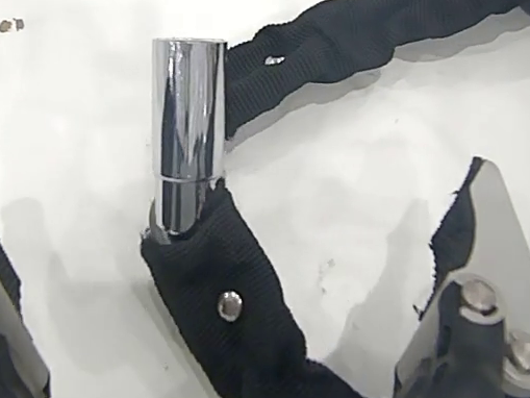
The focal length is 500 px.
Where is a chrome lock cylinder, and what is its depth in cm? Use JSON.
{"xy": [191, 123], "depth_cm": 12.0}
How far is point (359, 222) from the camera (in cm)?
14.8
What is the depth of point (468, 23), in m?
0.160
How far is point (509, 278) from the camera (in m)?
0.091
